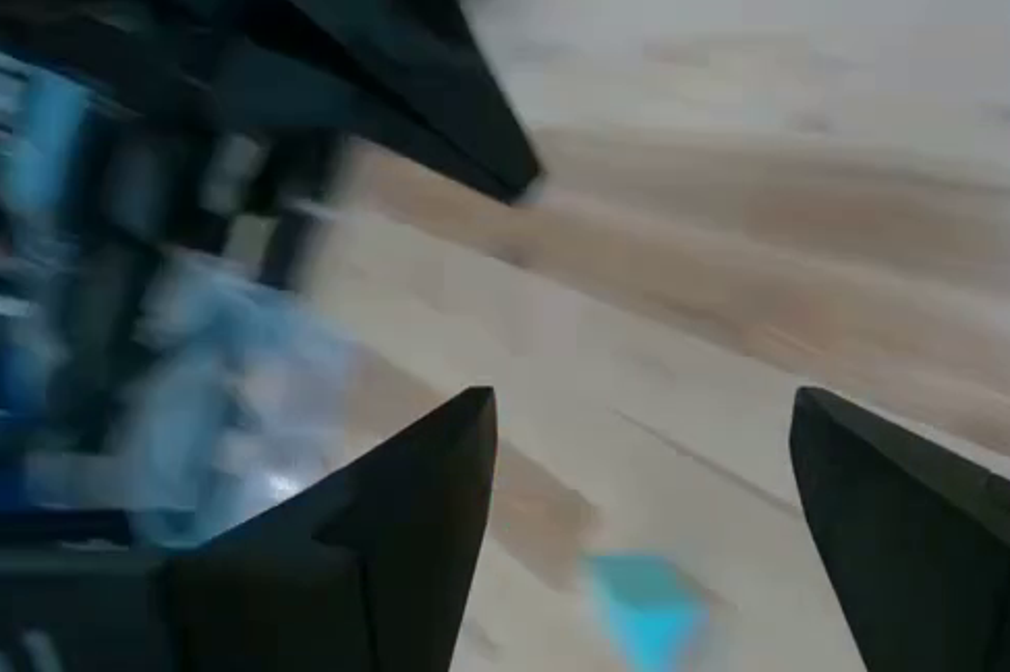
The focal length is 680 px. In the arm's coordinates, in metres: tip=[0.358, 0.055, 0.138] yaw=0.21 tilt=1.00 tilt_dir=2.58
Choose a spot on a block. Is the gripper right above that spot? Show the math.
Block: pixel (652, 610)
Going straight down, the gripper lands at: (976, 454)
Error right in the image ~ -0.125 m
Error up in the image ~ -0.057 m
Image right, in the arm's axes = (cos(yaw), sin(yaw)) = (cos(0.21), sin(0.21)) = (0.978, 0.208)
Image up, in the arm's axes = (-sin(yaw), cos(yaw)) = (-0.208, 0.978)
Move = error right * image right + error up * image up = -0.125 * (0.978, 0.208) + (-0.057) * (-0.208, 0.978) = (-0.110, -0.082) m
Target = tip + move = (0.358, 0.055) + (-0.110, -0.082) = (0.248, -0.027) m
Length of the move = sqrt((-0.110)**2 + (-0.082)**2) = 0.137 m
Lined up (within 0.02 m)? 0.137 >= 0.02, so no
